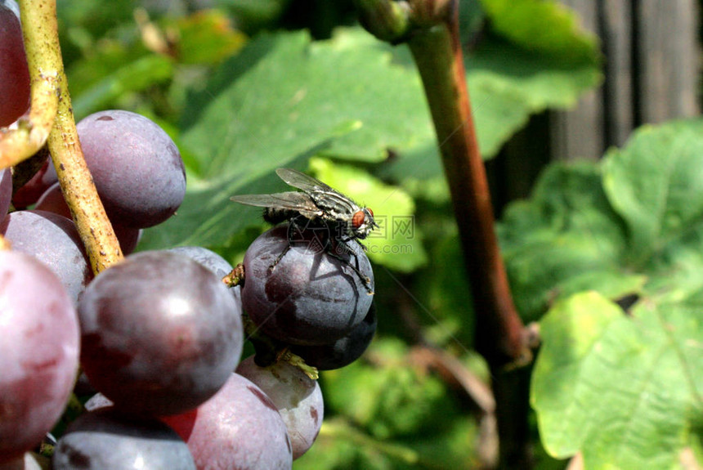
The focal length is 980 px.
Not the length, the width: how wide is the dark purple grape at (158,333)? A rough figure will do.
0.02 m.
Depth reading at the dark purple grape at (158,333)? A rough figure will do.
0.10 m.
